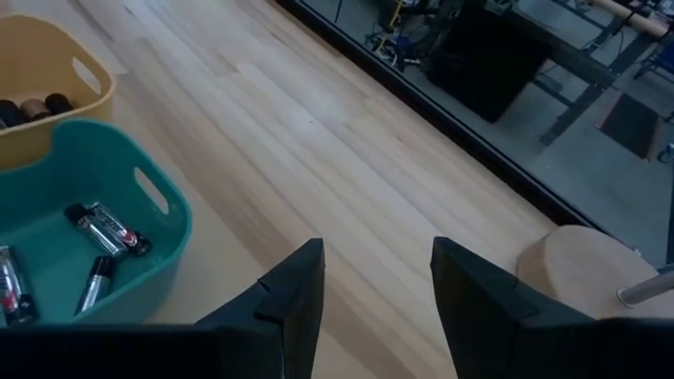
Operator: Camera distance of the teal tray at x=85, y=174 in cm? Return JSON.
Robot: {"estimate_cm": 19.8}
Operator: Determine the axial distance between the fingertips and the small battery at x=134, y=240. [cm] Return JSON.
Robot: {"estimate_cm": 8.2}
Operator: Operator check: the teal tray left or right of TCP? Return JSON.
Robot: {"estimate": "left"}
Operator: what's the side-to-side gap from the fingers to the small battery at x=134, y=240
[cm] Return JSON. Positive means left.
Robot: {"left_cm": 13.1}
